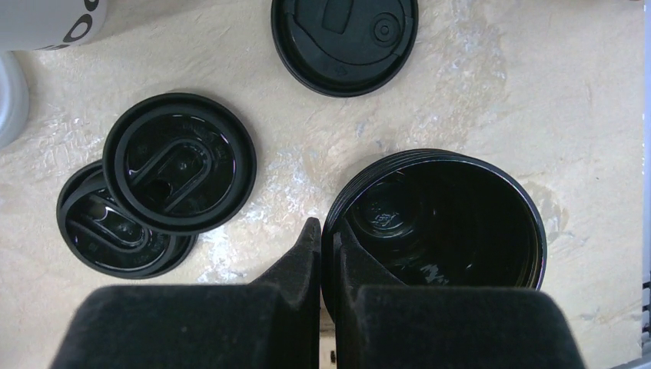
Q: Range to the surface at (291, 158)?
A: 9.2in.
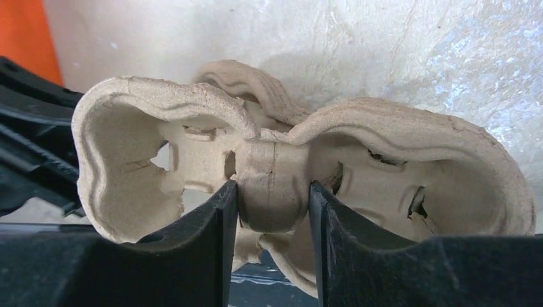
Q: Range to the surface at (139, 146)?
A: 6.8in.
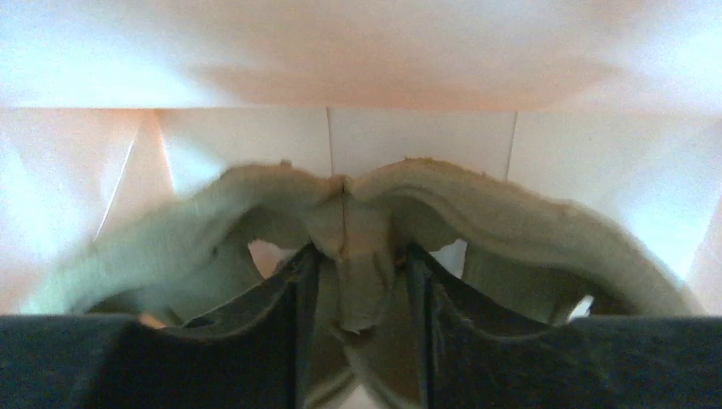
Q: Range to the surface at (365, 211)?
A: 5.3in.
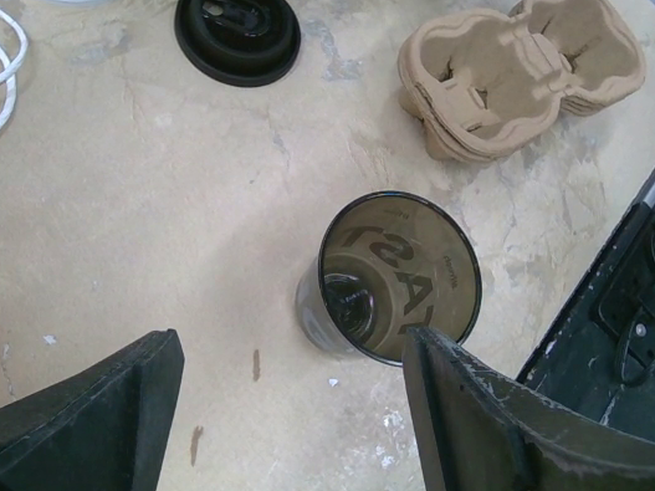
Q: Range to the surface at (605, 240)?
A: 17.3in.
